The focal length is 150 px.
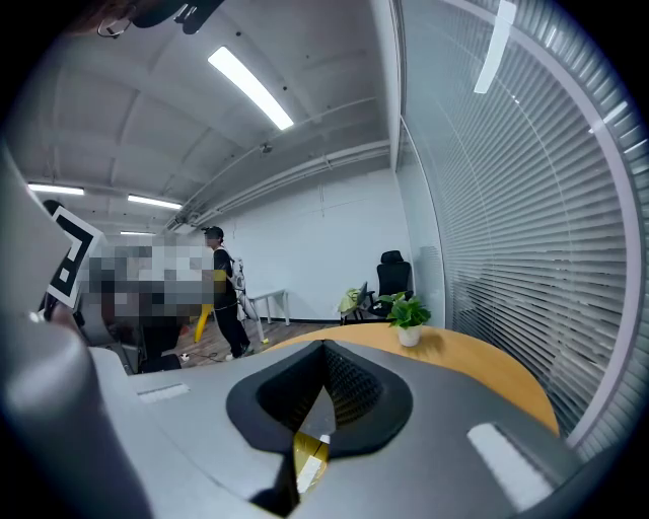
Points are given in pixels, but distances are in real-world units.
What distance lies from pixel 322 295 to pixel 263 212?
2.272 metres

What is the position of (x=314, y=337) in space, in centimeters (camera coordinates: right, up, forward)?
(-5.4, -40.2, 74.9)

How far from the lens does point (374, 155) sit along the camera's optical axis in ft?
6.839

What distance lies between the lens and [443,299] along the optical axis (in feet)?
3.256

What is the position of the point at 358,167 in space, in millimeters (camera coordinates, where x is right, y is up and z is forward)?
(615, 1708, 2547)

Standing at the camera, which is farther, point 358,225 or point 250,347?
point 358,225

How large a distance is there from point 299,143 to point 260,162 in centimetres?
99.1

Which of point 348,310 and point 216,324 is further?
point 216,324

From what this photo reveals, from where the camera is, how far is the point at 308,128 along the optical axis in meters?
2.158

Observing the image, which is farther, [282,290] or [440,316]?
[282,290]

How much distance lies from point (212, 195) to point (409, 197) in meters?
4.615

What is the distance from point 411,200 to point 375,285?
4.656ft

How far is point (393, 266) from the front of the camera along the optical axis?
6.995 ft

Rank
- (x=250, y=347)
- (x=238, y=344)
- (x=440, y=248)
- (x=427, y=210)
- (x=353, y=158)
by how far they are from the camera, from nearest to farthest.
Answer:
(x=440, y=248)
(x=427, y=210)
(x=238, y=344)
(x=250, y=347)
(x=353, y=158)

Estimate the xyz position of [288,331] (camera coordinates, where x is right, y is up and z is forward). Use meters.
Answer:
(-0.648, -1.273, 2.527)

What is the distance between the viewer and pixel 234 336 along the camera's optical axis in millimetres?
1591

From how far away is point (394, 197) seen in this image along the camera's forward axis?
2.320 m

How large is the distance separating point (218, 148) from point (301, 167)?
6.648 feet

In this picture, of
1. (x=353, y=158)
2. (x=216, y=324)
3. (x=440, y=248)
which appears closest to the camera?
(x=440, y=248)

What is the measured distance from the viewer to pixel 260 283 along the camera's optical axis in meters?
3.269

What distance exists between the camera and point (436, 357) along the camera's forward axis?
16.42 inches

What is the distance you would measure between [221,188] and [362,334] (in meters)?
4.520

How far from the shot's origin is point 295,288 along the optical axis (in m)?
2.979
